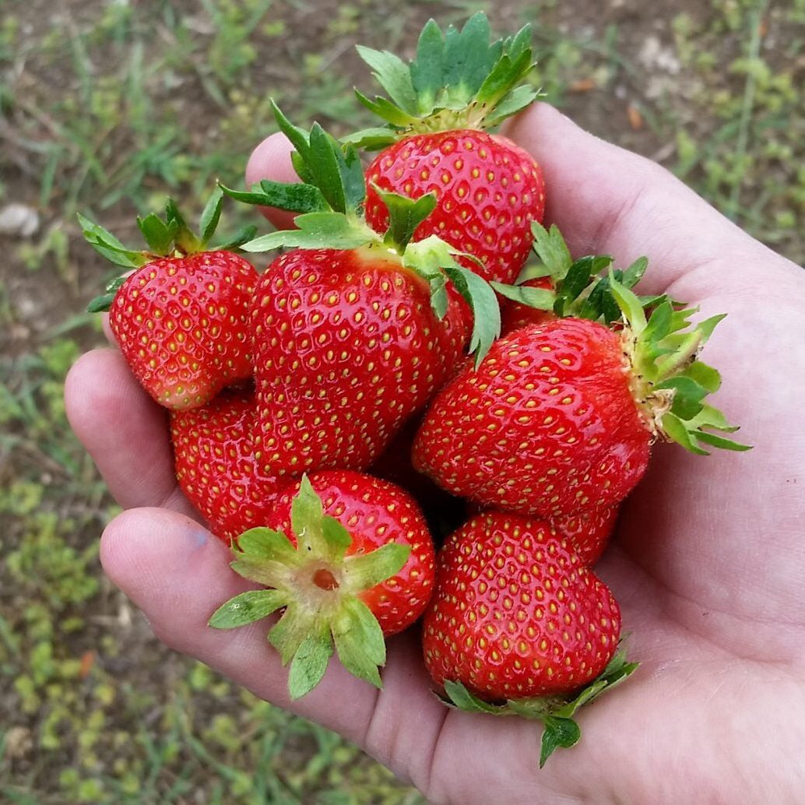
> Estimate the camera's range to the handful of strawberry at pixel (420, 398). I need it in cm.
The camera is 24cm from the handful of strawberry at pixel (420, 398).
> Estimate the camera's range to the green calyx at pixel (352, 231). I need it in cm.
The camera is 22cm from the green calyx at pixel (352, 231).
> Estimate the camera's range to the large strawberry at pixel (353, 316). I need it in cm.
The camera is 22cm from the large strawberry at pixel (353, 316).
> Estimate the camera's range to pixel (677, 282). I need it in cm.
The camera is 27cm from pixel (677, 282).
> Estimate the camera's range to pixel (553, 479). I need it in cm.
The camera is 23cm from pixel (553, 479).
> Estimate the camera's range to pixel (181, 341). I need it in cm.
The camera is 25cm from pixel (181, 341).
